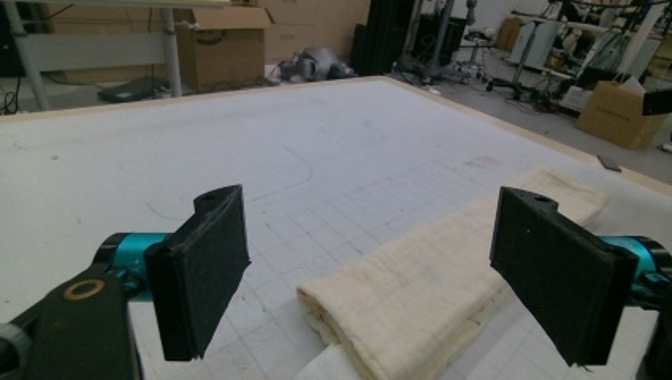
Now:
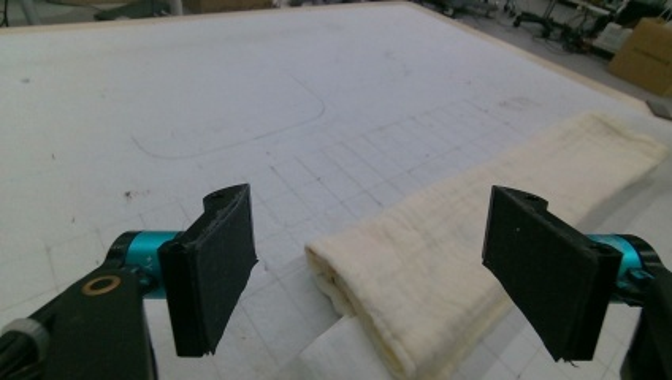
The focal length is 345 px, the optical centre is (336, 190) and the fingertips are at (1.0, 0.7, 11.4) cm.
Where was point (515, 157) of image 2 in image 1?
[477, 208]
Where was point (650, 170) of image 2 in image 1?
[594, 214]
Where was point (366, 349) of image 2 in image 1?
[349, 369]
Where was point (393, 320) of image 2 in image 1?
[370, 343]
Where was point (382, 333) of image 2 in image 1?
[361, 354]
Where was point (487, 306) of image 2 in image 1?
[451, 332]
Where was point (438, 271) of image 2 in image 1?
[409, 305]
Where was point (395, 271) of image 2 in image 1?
[373, 306]
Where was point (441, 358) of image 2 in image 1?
[411, 375]
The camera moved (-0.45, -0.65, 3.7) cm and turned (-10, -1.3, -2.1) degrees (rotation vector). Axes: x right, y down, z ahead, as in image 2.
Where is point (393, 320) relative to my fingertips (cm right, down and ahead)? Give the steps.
Same point in image 1: (370, 343)
Lens distortion: small
Without the rotation = (370, 343) rotated by (10, 1.3, 2.1) degrees = (371, 277)
Shift in y = 277 − 320 = -43 px
Pixels from centre = 277 − 190 = 87 px
Depth = (focal length × move down − pixels from centre × move ahead) ÷ shift = (345 × (-0.65) − 87 × 3.7) ÷ (-43) = (-224.25 − 321.9) ÷ (-43) = -546.15 ÷ (-43) = 12.7 cm
Right of the camera = (x − centre x) × depth ÷ focal length = (393 − 336) × 12.7 ÷ 345 = 2.1 cm
Down from the camera = (y − centre y) × depth ÷ focal length = (320 − 190) × 12.7 ÷ 345 = 4.8 cm
Offset = (right, down, depth) − fingertips = (2.1, 4.8, 12.7) − (1.0, 0.7, 11.4) = (1.1, 4.1, 1.3) cm
Is that point where the fingertips would close? no
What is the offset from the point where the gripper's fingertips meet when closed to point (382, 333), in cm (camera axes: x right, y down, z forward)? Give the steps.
Same point in image 1: (361, 354)
Lens distortion: small
Without the rotation = (361, 354) rotated by (10, 1.3, 2.1) degrees = (362, 286)
Shift in y = 286 − 333 = -47 px
Pixels from centre = 286 − 190 = 96 px
Depth = (focal length × move down − pixels from centre × move ahead) ÷ shift = (345 × (-0.65) − 96 × 3.7) ÷ (-47) = (-224.25 − 355.2) ÷ (-47) = -579.45 ÷ (-47) = 12.3 cm
Right of the camera = (x − centre x) × depth ÷ focal length = (382 − 336) × 12.3 ÷ 345 = 1.6 cm
Down from the camera = (y − centre y) × depth ÷ focal length = (333 − 190) × 12.3 ÷ 345 = 5.1 cm
Offset = (right, down, depth) − fingertips = (1.6, 5.1, 12.3) − (1.0, 0.7, 11.4) = (0.6, 4.4, 0.9) cm
Is that point where the fingertips would close? no
